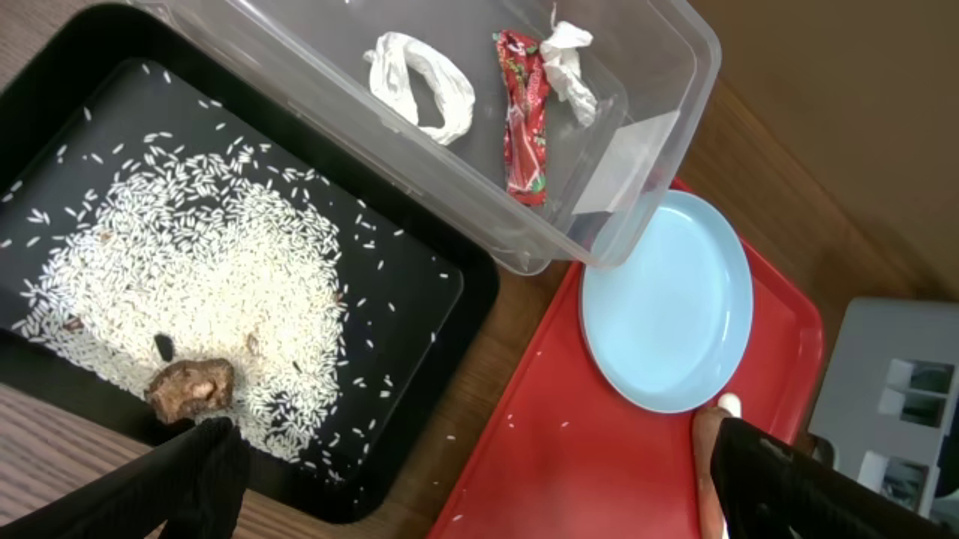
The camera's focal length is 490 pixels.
- Would the fingertips undershoot the black tray at pixel (84, 74) if the gripper advanced 51 centimetres? Write 1 for yes and 0 for no.
- 0
- Depth relative to the camera, the red tray at pixel (588, 478) vs the black tray at pixel (84, 74): closer or farther?
- Farther.
- The black tray at pixel (84, 74) stays put; if you carried the red tray at pixel (588, 478) there, would you move it right or left across the image?
- Left.
- In the camera image, is the black tray at pixel (84, 74) up or down from the red tray at pixel (588, 478)?
- Up.
